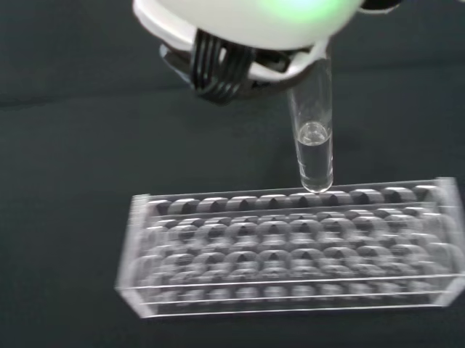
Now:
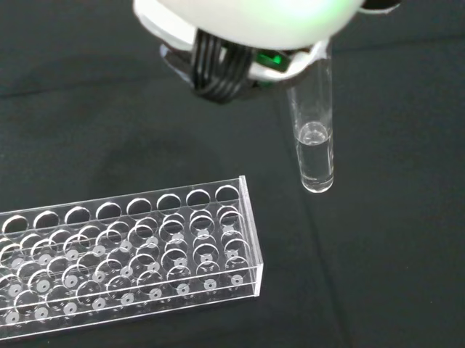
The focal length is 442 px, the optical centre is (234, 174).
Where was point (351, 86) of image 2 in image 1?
out of view
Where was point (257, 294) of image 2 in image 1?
[446, 305]
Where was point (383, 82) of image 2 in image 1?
out of view
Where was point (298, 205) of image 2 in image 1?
out of view
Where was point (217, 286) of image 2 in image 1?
[403, 290]
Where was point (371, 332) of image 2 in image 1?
out of view
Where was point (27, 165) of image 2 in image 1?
[205, 152]
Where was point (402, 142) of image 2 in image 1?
out of view
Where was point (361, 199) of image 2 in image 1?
out of view
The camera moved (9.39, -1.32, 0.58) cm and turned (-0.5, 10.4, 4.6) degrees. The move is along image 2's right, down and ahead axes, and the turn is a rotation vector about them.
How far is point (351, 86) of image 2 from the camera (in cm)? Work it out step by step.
Same point in image 1: out of view, so can't triangulate
Estimated depth ≈ 53.0 cm
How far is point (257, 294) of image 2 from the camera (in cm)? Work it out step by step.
Same point in image 1: (446, 305)
Lens distortion: small
With the camera's turn undone = (446, 305) rotated by (0.5, -10.4, -4.6) degrees = (363, 279)
Disparity in x = 363 - 257 = 106 px
Pixels from centre = 363 - 234 = 129 px
Depth = (focal length × move right - pixels from centre × move ahead) / disparity = (442 × 9.39 - 129 × 0.58) / 106 = (4150.38 - 74.82) / 106 = 4075.56 / 106 = 38.4 cm
